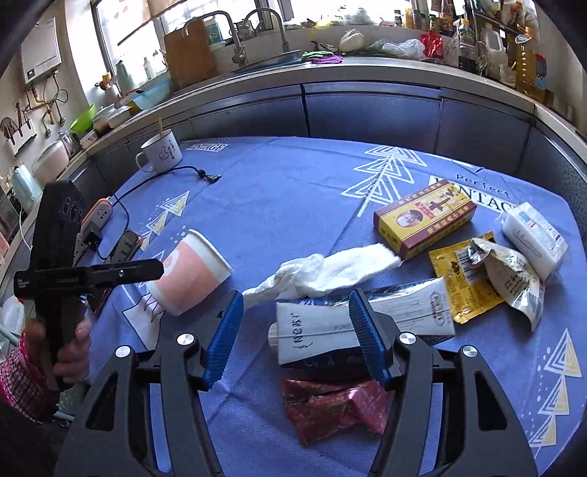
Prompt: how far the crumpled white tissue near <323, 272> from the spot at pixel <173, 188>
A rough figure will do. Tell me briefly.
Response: approx 38 centimeters

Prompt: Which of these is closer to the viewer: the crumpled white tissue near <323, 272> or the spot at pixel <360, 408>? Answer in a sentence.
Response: Pretty sure it's the spot at pixel <360, 408>.

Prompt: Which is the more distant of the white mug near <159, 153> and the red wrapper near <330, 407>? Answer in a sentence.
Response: The more distant is the white mug.

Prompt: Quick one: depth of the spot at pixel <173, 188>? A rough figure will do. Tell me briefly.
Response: About 41 centimeters.

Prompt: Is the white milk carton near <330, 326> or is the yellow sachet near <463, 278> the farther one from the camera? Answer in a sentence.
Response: The yellow sachet is further away.

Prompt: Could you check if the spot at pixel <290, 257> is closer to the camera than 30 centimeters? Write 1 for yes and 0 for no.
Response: 1

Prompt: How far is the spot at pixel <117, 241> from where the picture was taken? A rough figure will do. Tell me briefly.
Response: About 33 centimeters.

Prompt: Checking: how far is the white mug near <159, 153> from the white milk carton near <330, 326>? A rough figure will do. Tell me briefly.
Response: ~53 centimeters

